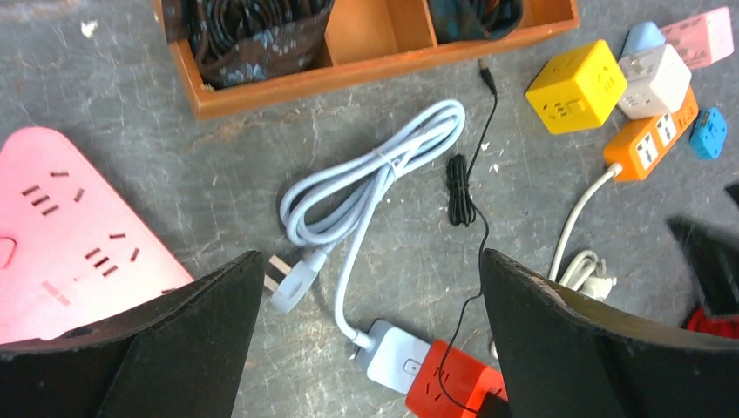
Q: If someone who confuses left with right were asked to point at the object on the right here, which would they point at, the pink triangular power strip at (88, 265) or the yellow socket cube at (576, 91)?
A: the pink triangular power strip
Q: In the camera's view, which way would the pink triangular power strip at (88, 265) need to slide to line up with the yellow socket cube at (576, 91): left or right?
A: right
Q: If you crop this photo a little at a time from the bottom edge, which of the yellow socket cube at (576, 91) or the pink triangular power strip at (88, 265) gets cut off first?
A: the pink triangular power strip
